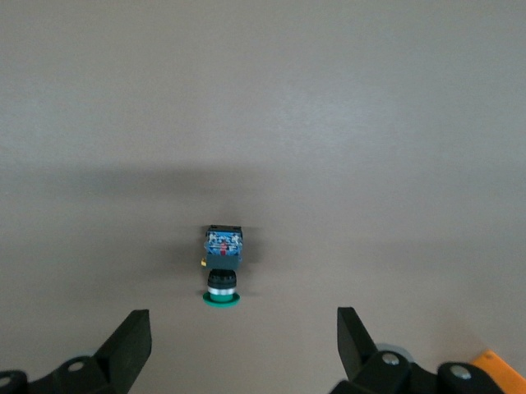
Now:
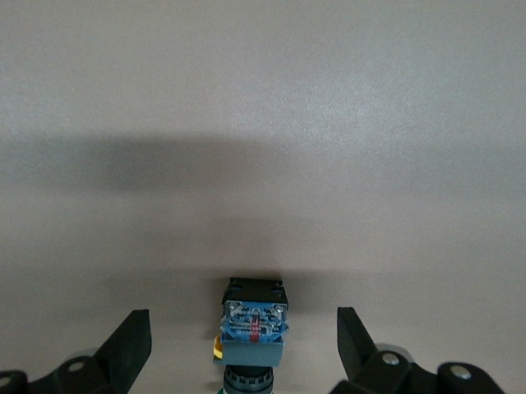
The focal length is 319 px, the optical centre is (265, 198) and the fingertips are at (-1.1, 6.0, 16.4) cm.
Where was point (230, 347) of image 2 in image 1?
[210, 258]
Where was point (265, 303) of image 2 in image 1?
[228, 232]
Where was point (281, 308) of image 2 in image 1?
[237, 235]
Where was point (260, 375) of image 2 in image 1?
[227, 275]
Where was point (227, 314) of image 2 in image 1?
[207, 239]
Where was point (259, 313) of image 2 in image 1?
[225, 238]
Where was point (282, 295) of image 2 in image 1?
[239, 230]
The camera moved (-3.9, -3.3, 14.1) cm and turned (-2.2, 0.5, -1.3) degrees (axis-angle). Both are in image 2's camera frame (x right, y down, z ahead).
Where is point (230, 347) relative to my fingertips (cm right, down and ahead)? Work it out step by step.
Match in image 1: (210, 258)
Lens distortion: small
Without the rotation = (210, 258) rotated by (2.2, -0.5, 1.3) degrees = (206, 244)
Parallax in y = 244 - 347 = -103 px
Pixels from centre = 244 - 198 = 46 px
Depth = (focal length * move down - pixels from centre * move ahead) / parallax = (319 * (-3.3) - 46 * 14.1) / (-103) = (-1052.7 - 648.6) / (-103) = -1701.3 / (-103) = 16.5 cm
Right of the camera = (x - centre x) * depth / focal length = (230 - 265) * 16.5 / 319 = -1.8 cm
Down from the camera = (y - centre y) * depth / focal length = (347 - 198) * 16.5 / 319 = 7.7 cm
From the fingertips = (right, down, depth) - fingertips = (-1.8, 7.7, 16.5) - (-1.1, 6.0, 16.4) = (-0.7, 1.7, 0.1) cm
Between the fingers? no
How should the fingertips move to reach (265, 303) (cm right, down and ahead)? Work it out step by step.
Match in image 1: (228, 232)
Lens distortion: small
Without the rotation = (228, 232) rotated by (2.2, -0.5, 1.3) degrees = (225, 219)
Parallax in y = 219 - 303 = -84 px
Pixels from centre = 219 - 198 = 21 px
Depth = (focal length * move down - pixels from centre * move ahead) / parallax = (319 * (-3.3) - 21 * 14.1) / (-84) = (-1052.7 - 296.1) / (-84) = -1348.8 / (-84) = 16.1 cm
Right of the camera = (x - centre x) * depth / focal length = (265 - 265) * 16.1 / 319 = 0.0 cm
Down from the camera = (y - centre y) * depth / focal length = (303 - 198) * 16.1 / 319 = 5.3 cm
From the fingertips = (right, down, depth) - fingertips = (0.0, 5.3, 16.1) - (-1.1, 6.0, 16.4) = (1.1, -0.7, -0.3) cm
Between the fingers? yes
